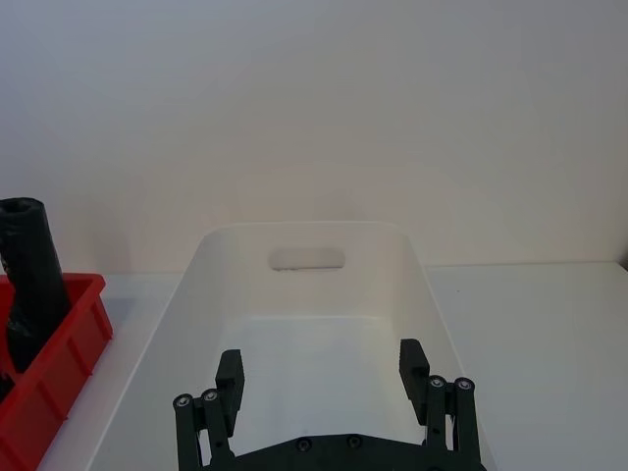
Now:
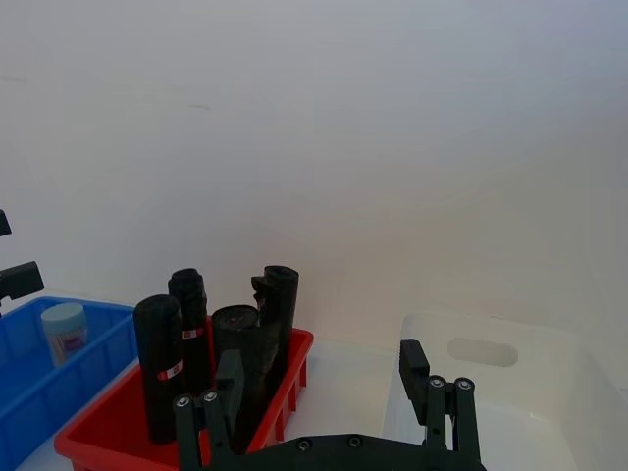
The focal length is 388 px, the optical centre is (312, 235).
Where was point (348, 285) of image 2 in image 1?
[156, 205]
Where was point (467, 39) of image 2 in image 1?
out of view
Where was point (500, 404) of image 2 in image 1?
[334, 311]
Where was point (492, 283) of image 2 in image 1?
[317, 178]
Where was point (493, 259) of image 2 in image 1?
[313, 149]
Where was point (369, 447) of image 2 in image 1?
on the gripper
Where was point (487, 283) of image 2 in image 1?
[312, 178]
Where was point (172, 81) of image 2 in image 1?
out of view
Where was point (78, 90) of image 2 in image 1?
out of view
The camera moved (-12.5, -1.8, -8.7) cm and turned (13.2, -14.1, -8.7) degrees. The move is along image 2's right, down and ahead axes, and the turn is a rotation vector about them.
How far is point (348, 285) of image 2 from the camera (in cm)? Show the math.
Same point in image 1: (156, 205)
Lens distortion: small
Without the rotation = (156, 205) rotated by (-13.2, 14.1, 8.7) degrees = (258, 279)
Shift in x = 258 - 348 = -90 px
Pixels from centre = 258 - 312 = -54 px
Depth = (focal length × move right - pixels from centre × move ahead) / shift = (388 × (-12.5) - (-54) × (-8.7)) / (-90) = (-4850 - 469.8) / (-90) = -5319.8 / (-90) = 59.1 cm
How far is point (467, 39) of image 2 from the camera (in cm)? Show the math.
Same point in image 1: out of view, so can't triangulate
Estimated depth ≈ 43.9 cm
